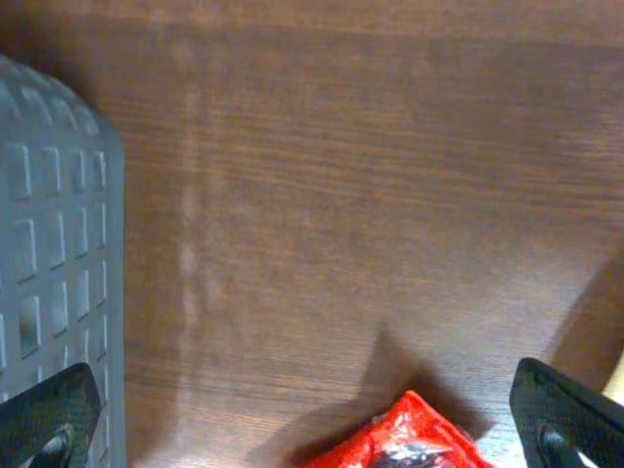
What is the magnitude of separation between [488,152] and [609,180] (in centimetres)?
7.6

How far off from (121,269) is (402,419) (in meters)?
0.22

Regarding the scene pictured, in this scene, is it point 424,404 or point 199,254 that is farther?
point 199,254

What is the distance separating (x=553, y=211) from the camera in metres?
0.27

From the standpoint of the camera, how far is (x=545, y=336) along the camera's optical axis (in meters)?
0.28

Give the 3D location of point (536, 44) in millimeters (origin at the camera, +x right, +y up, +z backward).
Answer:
(136, 115, -256)

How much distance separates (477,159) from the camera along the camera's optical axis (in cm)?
27.1

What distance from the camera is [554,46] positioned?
0.26 meters

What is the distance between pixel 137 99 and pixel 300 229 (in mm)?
145

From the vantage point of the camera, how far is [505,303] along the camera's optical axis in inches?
11.19

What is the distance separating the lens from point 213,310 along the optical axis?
310 millimetres

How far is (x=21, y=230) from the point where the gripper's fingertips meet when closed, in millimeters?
158

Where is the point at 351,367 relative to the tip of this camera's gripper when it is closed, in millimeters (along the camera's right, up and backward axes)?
(30, -62, -210)

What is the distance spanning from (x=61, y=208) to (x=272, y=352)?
17.1 centimetres

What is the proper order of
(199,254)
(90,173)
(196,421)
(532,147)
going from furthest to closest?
1. (196,421)
2. (199,254)
3. (532,147)
4. (90,173)

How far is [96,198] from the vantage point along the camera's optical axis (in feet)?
0.82

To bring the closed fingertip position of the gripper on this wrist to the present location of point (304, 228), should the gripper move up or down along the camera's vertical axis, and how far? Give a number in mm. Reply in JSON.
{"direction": "up", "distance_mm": 38}

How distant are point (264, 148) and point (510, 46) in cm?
16.6

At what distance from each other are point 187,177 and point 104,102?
7.9cm

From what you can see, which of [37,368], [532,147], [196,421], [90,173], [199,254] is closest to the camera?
[37,368]

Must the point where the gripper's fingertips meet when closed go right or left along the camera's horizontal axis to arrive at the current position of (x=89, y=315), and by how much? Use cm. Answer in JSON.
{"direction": "left", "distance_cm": 13.0}

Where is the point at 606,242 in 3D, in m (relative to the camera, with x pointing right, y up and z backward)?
(0.189, -0.005, -0.270)

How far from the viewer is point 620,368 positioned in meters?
0.27

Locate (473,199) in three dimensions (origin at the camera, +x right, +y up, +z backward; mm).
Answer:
(105, 22, -275)

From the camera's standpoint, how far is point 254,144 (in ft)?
0.94

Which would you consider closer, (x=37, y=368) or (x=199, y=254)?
(x=37, y=368)

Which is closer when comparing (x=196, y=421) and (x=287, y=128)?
(x=287, y=128)
